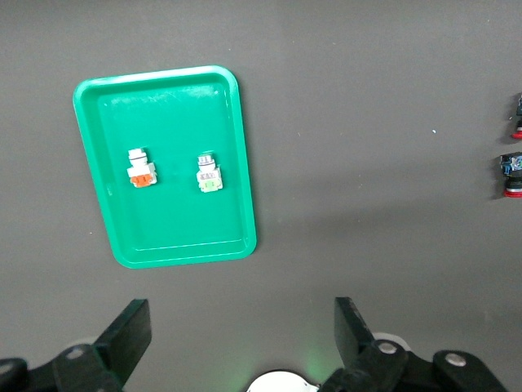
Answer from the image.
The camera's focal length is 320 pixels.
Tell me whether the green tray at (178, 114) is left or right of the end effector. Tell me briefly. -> Left, as far as I can tell.
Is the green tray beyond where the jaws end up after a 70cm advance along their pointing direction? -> No.
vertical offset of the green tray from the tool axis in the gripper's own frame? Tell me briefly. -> 17.2cm up in the tool frame.
